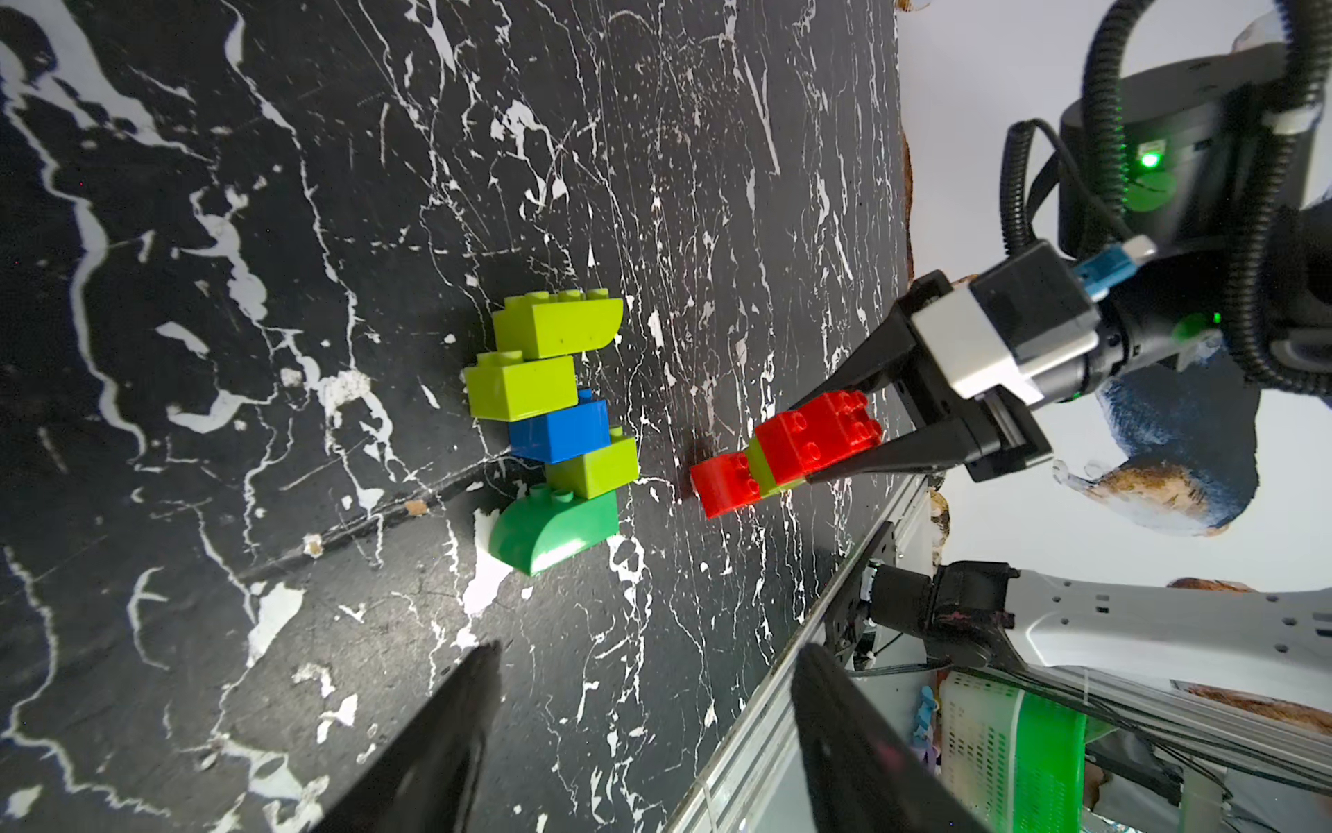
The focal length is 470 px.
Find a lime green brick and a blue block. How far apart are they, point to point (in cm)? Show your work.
Lime green brick: pixel (515, 389), depth ≈ 16.7 cm
Blue block: pixel (548, 438), depth ≈ 18.0 cm
Offset in the image plane ≈ 1.9 cm
Depth offset = 18.0 − 16.7 = 1.3 cm
Straight-line distance = √(offset in the image plane² + depth offset²) = √(1.9² + 1.3²) = 2.3 cm
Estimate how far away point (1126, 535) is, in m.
0.619
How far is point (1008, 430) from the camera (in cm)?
21.6
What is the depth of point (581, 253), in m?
0.225
